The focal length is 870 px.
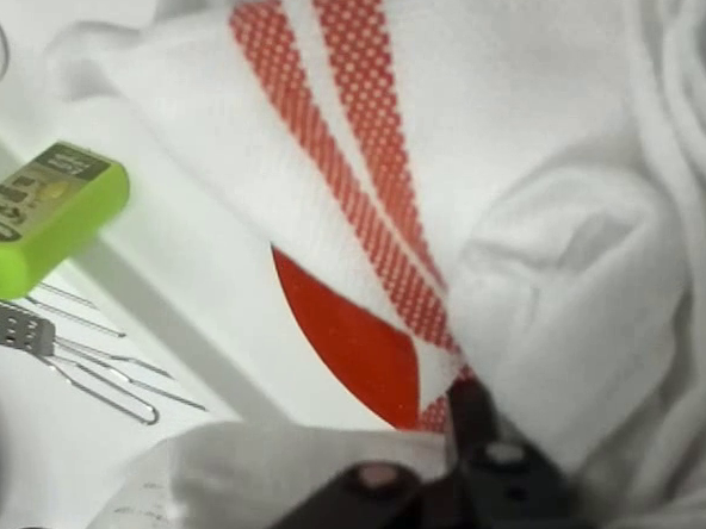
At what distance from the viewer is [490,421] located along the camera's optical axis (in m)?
0.135

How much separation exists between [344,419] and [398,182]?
336 mm

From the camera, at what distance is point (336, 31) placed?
0.147 meters

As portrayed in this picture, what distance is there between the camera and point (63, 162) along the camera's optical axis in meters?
0.412

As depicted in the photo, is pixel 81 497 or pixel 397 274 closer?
pixel 397 274

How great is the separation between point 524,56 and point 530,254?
0.105 ft

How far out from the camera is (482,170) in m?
0.144

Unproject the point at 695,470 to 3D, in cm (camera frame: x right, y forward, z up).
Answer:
(5.1, 12.5, -3.0)

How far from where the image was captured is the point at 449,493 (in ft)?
0.394

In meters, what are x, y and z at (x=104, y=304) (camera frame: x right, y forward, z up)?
(-0.127, 0.456, -0.021)

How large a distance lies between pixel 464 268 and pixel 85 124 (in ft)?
1.040

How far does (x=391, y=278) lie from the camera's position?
15.9 cm

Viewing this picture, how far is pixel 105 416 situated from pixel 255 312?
0.155 m

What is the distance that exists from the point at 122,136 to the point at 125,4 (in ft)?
0.210

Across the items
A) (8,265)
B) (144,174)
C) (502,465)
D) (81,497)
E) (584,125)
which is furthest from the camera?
(81,497)

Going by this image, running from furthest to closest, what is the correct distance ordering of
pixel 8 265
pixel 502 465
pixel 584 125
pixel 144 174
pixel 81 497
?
1. pixel 81 497
2. pixel 144 174
3. pixel 8 265
4. pixel 584 125
5. pixel 502 465

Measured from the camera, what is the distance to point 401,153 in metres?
0.149

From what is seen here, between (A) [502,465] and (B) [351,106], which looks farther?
(B) [351,106]

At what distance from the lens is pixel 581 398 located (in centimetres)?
12.7

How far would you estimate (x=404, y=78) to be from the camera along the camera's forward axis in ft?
0.478

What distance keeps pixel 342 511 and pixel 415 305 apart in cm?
5.6

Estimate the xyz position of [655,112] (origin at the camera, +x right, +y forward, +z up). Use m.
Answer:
(0.046, 0.132, 0.023)

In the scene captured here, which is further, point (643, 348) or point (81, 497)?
point (81, 497)
